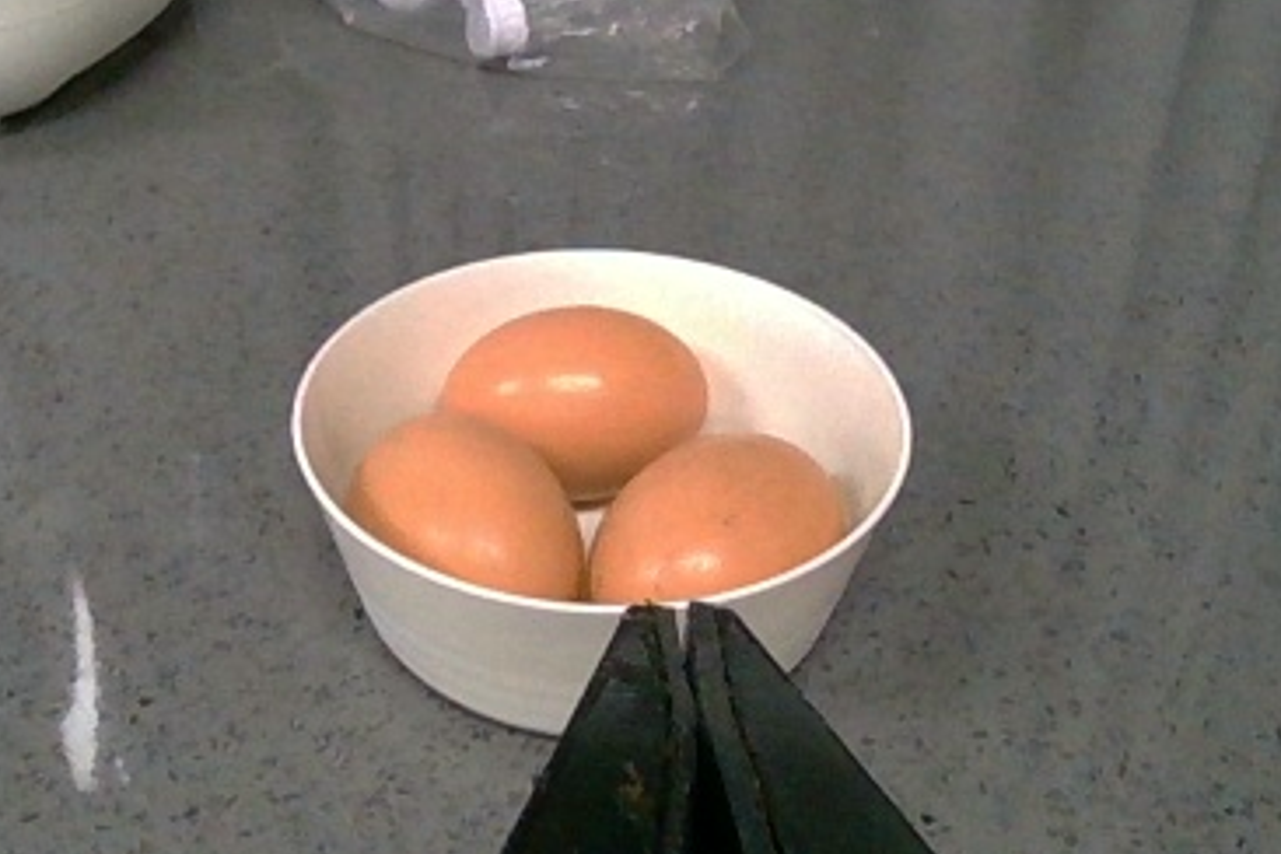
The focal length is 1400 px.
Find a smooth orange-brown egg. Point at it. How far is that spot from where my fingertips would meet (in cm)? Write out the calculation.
Where the fingertips would meet: at (644, 648), depth ≈ 10.0 cm
Smooth orange-brown egg: at (736, 509), depth ≈ 24.6 cm
Ahead = object depth − fingertip depth = 24.6 − 10.0 = 14.6 cm
Right of the fingertips ≈ 2.8 cm
Down from the fingertips ≈ 0.8 cm
Straight-line distance = √(ahead² + right² + down²) = √(14.6² + 2.8² + 0.8²) = 14.9 cm
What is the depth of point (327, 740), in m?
0.257
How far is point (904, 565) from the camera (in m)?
0.299
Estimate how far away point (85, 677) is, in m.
0.271
